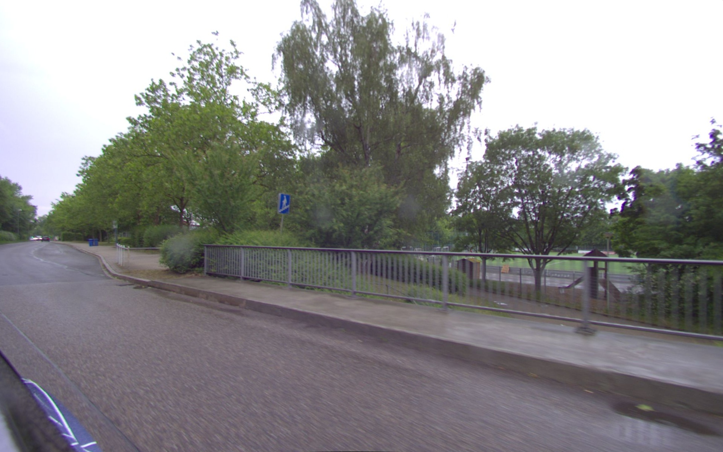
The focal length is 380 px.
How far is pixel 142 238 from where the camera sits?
125ft

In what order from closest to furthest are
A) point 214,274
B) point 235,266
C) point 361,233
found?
point 235,266, point 214,274, point 361,233

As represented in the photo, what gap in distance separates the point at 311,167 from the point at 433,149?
6658 mm

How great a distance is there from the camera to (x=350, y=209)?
1384 centimetres

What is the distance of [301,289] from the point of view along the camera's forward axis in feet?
34.9

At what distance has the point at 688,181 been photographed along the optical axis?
22.6m

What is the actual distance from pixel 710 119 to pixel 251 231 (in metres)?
22.1

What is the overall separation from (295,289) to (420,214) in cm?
1054

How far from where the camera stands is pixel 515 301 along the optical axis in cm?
2903

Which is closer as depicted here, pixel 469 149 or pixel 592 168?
pixel 469 149

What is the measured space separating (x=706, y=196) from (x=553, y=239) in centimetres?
1592

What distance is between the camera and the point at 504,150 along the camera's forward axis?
90.1ft

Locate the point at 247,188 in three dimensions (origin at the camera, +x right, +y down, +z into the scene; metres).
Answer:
(-3.54, -1.16, 12.29)

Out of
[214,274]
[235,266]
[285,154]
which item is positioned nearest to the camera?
[235,266]

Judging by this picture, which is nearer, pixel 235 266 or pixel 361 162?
pixel 235 266

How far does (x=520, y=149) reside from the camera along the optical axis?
87.0ft

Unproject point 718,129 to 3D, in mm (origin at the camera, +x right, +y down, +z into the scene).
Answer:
(17384, -4447, 17996)

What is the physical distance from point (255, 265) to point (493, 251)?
30.5 m

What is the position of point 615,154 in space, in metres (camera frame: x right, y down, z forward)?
(19.46, -5.07, 28.11)

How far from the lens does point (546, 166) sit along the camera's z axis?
97.3 feet

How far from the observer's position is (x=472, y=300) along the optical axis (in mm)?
27541

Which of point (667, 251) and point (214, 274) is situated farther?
point (667, 251)

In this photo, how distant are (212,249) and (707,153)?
77.5 feet
